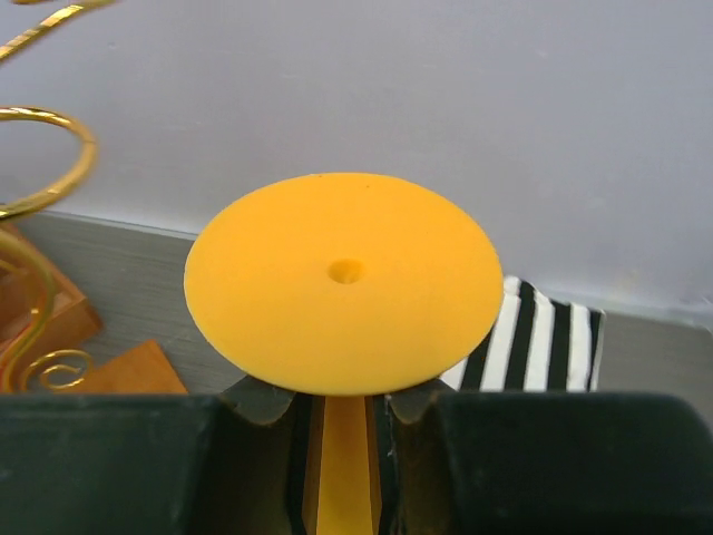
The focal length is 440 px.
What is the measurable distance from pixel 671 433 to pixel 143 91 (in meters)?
0.555

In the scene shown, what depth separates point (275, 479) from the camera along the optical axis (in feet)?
0.190

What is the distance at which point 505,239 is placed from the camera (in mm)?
491

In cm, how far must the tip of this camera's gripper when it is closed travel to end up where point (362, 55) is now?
32.5

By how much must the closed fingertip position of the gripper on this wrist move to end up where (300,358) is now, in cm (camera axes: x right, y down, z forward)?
(-0.7, -0.1, -6.6)

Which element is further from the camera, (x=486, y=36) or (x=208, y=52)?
(x=208, y=52)

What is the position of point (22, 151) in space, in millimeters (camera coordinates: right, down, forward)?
(-447, -166, 590)

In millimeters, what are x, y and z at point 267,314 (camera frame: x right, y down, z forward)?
(-17, 9, 91)

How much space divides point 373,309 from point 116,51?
0.500 m

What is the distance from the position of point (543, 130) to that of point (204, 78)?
339 millimetres

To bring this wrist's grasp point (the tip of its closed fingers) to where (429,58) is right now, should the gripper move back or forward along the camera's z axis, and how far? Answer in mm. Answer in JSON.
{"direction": "forward", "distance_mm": 232}

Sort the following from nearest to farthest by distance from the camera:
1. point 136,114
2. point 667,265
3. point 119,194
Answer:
point 667,265
point 136,114
point 119,194

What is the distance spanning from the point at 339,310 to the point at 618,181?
0.421 meters

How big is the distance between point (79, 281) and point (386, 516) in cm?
57.3

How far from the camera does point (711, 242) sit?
1.411 feet

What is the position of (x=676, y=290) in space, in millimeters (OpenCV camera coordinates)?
(361, 20, 478)

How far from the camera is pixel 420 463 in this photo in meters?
0.047

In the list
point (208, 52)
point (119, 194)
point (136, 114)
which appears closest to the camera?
point (208, 52)

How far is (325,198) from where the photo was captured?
0.119m

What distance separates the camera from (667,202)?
1.357ft

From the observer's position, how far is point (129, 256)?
56.4 cm

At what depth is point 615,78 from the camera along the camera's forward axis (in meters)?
0.354

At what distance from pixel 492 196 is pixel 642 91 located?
15.3 centimetres

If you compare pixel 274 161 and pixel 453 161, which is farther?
pixel 274 161

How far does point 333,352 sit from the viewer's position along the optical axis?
0.085 metres

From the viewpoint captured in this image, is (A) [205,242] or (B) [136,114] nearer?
(A) [205,242]

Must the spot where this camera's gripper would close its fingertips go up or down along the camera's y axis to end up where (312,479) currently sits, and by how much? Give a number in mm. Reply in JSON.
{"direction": "down", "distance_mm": 25}
